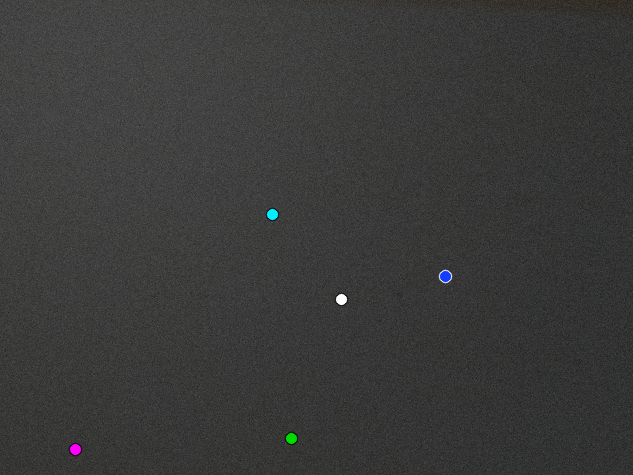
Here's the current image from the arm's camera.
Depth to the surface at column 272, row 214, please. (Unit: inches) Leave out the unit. 10.6
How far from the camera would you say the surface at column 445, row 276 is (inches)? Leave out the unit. 9.6
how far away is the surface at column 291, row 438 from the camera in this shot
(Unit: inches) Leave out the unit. 8.0
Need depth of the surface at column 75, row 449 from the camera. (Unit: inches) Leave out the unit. 8.1
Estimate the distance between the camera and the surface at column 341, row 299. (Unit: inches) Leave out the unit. 9.4
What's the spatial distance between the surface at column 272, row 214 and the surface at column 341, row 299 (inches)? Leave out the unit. 1.7
